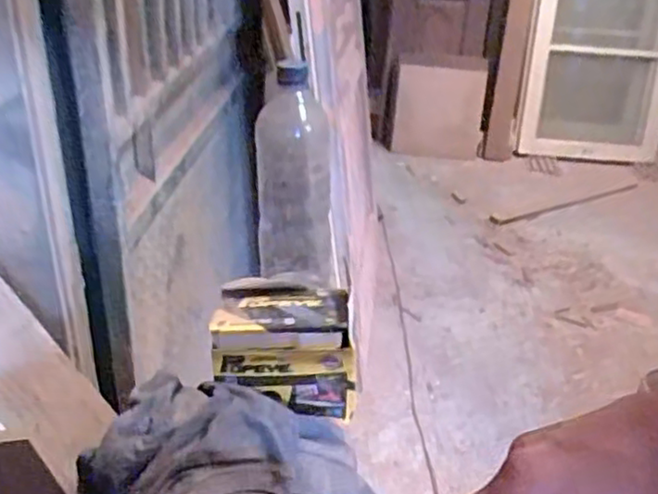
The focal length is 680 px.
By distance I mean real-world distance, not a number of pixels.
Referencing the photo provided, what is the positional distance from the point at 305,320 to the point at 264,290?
0.08 meters

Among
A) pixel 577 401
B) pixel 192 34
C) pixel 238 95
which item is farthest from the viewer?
pixel 577 401

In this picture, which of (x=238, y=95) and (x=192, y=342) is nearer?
(x=192, y=342)

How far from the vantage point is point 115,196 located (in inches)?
41.98

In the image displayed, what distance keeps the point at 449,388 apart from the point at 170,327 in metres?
1.05

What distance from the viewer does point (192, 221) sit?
4.994ft

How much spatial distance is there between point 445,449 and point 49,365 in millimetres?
1325

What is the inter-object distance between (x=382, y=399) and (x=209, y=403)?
154.4 cm

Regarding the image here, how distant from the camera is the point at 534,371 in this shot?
233.0 cm

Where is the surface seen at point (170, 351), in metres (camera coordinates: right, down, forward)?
(-0.359, 0.237, 1.549)

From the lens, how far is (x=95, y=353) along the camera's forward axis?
3.610 feet

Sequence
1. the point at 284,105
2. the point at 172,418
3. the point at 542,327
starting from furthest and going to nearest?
the point at 542,327, the point at 284,105, the point at 172,418

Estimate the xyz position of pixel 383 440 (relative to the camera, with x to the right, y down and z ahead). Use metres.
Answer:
(0.155, 0.554, 1.947)

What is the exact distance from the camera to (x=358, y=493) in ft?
2.16

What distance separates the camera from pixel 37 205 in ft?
3.14

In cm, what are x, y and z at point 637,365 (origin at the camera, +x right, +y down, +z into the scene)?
(109.4, 42.1, 240.2)

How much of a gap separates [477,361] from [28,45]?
1865mm

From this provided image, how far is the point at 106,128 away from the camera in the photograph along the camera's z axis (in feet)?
3.21

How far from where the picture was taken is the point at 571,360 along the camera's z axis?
95.09 inches

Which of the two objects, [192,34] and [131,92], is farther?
[192,34]

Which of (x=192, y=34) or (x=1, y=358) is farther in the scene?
(x=192, y=34)

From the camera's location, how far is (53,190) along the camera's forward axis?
972 mm

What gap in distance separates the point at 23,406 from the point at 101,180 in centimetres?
36.5
